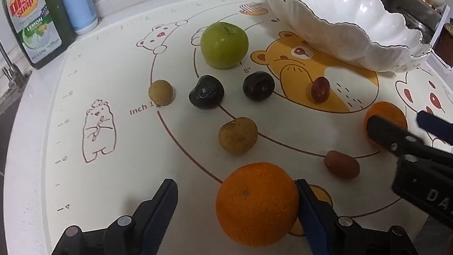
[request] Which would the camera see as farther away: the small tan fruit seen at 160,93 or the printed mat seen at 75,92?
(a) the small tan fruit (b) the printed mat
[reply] (b)
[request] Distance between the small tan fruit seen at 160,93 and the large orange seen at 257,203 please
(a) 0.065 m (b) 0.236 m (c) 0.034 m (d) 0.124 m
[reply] (d)
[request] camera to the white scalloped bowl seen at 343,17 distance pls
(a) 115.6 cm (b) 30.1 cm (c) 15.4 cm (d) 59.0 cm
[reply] (b)
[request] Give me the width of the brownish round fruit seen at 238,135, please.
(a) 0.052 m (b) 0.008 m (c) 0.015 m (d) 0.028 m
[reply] (d)
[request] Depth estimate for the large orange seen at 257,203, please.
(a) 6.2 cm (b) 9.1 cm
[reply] (b)
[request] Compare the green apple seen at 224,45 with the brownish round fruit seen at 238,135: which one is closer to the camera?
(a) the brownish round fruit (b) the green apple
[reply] (a)
